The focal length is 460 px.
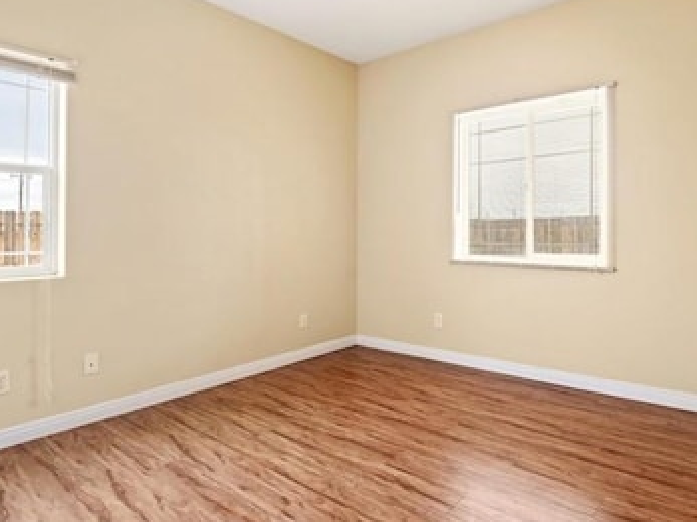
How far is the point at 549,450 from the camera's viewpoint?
7.22 ft

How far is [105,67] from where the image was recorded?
3.00 meters

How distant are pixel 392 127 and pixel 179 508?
3.18 metres

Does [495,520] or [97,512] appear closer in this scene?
[495,520]

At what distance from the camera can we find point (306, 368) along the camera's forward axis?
389 centimetres

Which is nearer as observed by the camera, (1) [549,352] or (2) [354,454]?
(2) [354,454]

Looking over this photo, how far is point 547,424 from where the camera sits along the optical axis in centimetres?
248

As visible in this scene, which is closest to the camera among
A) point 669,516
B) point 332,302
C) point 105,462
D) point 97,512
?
point 669,516

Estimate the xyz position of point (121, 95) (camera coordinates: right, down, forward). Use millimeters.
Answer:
(-1307, -1027, 3069)

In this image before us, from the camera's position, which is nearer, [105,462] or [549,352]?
[105,462]

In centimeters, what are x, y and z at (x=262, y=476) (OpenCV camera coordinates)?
(-34, 96, 227)

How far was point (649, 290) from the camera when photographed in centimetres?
259

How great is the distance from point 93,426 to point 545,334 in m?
2.83

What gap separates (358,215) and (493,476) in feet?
9.33

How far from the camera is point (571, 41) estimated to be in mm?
2859

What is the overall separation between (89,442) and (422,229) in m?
2.57

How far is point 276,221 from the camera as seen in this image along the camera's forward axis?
3868 millimetres

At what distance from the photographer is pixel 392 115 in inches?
161

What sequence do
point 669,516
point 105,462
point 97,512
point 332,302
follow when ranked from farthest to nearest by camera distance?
1. point 332,302
2. point 105,462
3. point 97,512
4. point 669,516

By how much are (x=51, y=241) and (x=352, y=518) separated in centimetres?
225

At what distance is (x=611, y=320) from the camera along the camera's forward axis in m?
2.77

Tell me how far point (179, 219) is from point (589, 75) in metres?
2.94

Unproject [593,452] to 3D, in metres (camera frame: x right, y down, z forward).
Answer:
(1.23, 0.95, 2.13)
